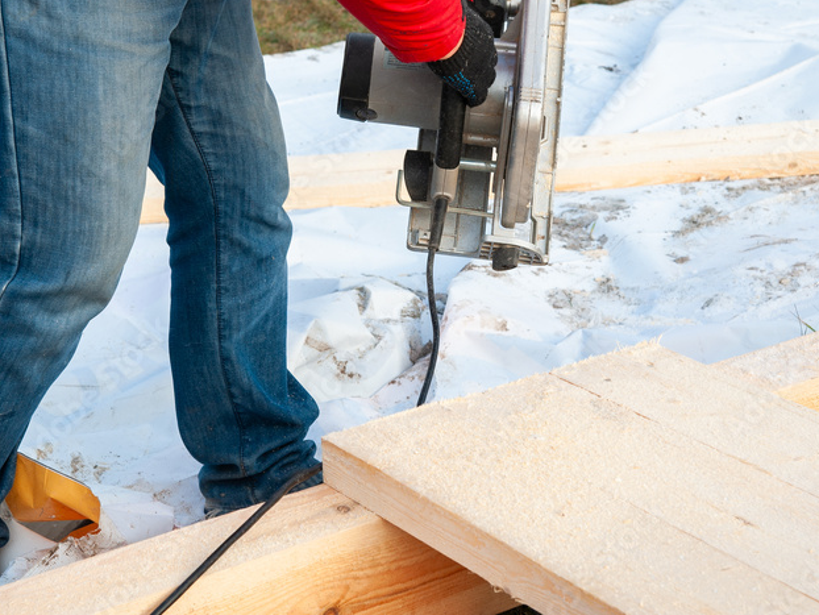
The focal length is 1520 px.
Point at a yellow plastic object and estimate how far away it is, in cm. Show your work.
Pixel: (52, 498)
Endpoints: (13, 480), (98, 520)
Apparent size = sqrt((98 - 13)**2 + (520 - 480)**2) = 94 px
Real size ~ 11.5 cm
Depth = focal length * real size / apparent size = 1520 * 11.5 / 94 = 186.0 cm
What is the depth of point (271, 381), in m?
2.011
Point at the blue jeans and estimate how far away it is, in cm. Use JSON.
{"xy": [80, 196], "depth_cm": 167.7}
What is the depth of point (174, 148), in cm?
190.0
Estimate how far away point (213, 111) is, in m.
1.883
